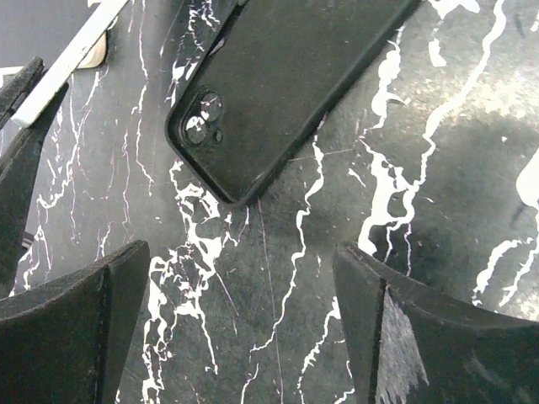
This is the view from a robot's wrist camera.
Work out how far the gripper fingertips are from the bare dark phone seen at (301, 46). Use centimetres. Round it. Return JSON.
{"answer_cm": 11}

